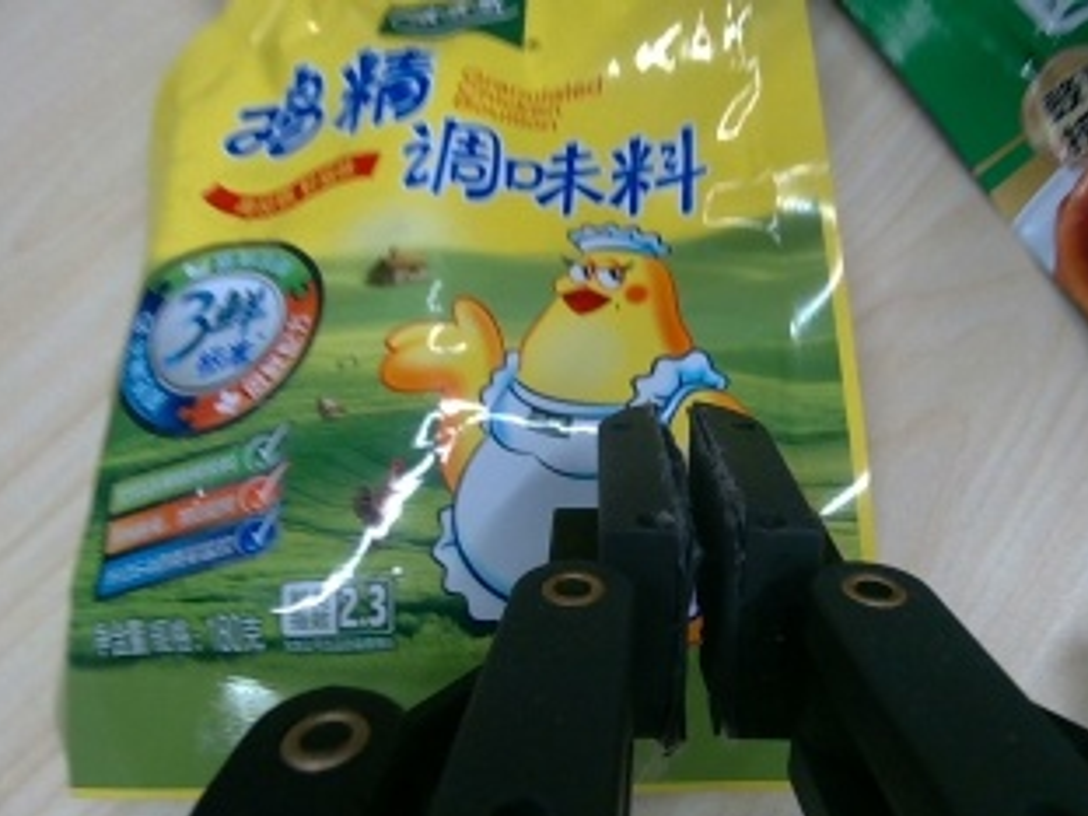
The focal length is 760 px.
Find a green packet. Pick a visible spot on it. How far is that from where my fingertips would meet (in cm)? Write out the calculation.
Where the fingertips would meet: at (673, 471), depth ≈ 11.4 cm
Green packet: at (498, 236), depth ≈ 14.0 cm
Forward = object depth - fingertip depth = 14.0 - 11.4 = 2.6 cm
Right of the fingertips ≈ -3.0 cm
Down from the fingertips ≈ -4.2 cm
Distance = √(forward² + right² + down²) = √(2.6² + (-3.0)² + (-4.2)²) = 5.8 cm
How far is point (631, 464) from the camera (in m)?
0.09
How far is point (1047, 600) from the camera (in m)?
0.13
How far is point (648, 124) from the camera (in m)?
0.15
